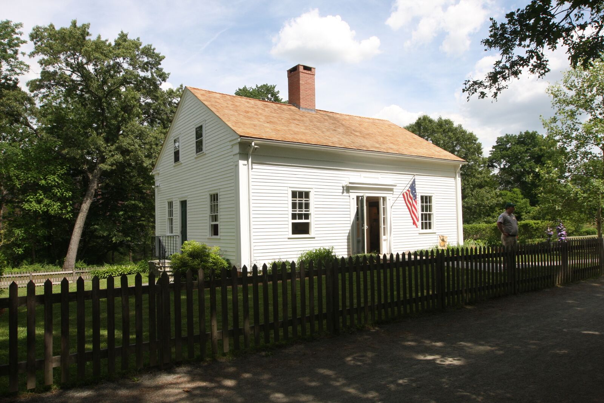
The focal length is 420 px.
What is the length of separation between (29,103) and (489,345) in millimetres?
28996

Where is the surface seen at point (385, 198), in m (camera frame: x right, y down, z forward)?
(3.45, -0.12, 17.41)

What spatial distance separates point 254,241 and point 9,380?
984cm

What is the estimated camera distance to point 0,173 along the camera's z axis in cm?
2416

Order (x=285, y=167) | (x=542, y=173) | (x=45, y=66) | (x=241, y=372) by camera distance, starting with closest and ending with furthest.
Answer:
1. (x=241, y=372)
2. (x=285, y=167)
3. (x=542, y=173)
4. (x=45, y=66)

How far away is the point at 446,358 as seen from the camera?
17.1 feet

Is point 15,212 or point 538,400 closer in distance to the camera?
point 538,400

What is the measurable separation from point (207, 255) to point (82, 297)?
9209 mm

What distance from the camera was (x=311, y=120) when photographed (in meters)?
18.0

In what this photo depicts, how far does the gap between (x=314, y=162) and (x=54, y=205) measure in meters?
17.2

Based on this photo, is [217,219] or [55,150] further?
[55,150]

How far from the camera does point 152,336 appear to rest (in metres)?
4.88

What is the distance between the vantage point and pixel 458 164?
2008 cm

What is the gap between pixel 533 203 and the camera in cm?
5525

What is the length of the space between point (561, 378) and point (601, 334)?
7.57 feet

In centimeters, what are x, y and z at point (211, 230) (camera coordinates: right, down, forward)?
(-344, 109, 1598)

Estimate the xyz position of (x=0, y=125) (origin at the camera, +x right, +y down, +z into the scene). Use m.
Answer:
(-18.24, -4.60, 25.56)

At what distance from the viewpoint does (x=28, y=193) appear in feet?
79.5

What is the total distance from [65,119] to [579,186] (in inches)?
1071

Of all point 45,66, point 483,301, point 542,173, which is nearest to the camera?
point 483,301

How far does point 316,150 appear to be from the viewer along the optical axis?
15562 mm

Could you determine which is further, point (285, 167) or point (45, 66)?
point (45, 66)

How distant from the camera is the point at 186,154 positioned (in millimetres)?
18234
